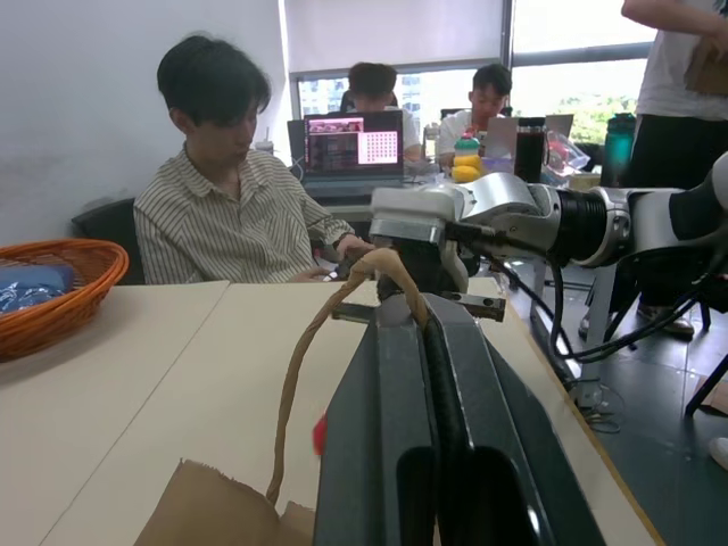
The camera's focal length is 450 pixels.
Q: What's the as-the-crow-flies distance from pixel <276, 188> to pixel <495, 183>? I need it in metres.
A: Roughly 0.748 m in a straight line.
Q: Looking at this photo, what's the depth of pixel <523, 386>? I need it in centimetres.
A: That's 6.8 cm.
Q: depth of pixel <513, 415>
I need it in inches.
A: Pixel <513, 415> sits about 2.5 in away.
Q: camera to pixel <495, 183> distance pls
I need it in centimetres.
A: Its depth is about 35.9 cm.
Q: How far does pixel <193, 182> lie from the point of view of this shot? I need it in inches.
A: Looks like 35.7 in.
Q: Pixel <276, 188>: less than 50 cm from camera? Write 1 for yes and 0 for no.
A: 0
